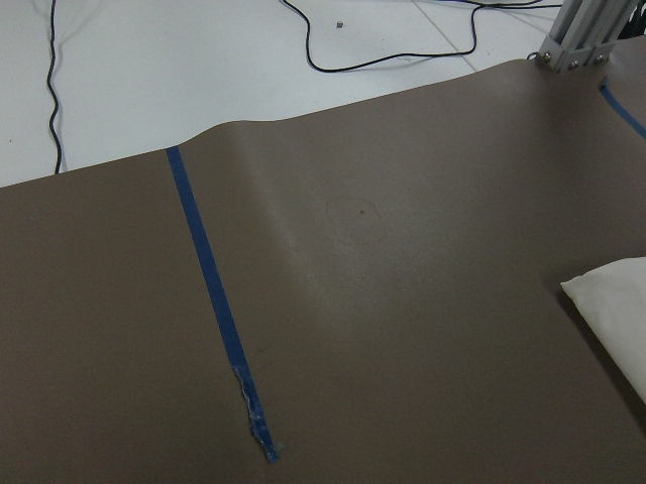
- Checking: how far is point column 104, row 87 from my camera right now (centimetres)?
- about 58.3 cm
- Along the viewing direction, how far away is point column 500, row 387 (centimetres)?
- about 28.8 cm
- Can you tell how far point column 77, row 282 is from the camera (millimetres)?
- about 317 mm
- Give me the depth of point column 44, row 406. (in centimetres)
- about 27.2 cm
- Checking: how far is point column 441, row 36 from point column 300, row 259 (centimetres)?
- about 49.4 cm
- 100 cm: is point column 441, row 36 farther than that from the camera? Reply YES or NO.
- NO
